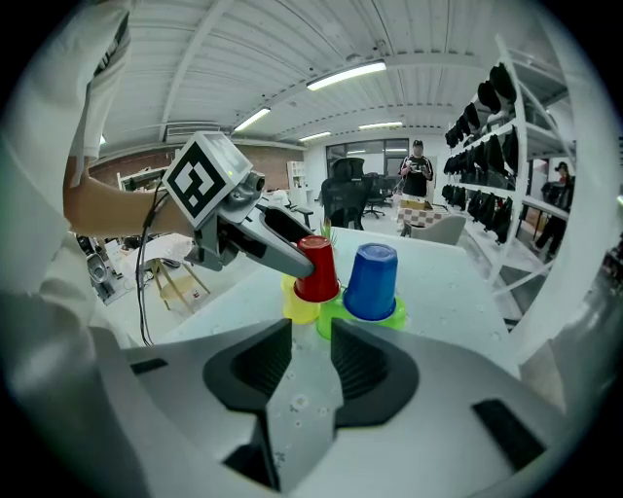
the green cup at (398, 314)-to-point at (296, 360) depth gap ... 2.8cm
farther from lens, the point at (282, 214) or the point at (401, 219) ... The point at (401, 219)
estimated depth of the point at (311, 371) ... 17.2cm
measured depth of the point at (235, 223) ... 12.7cm
distance from camera to the point at (252, 268) ... 191.5cm
straight-line distance the point at (311, 371) to the point at (235, 223) ... 21.7cm
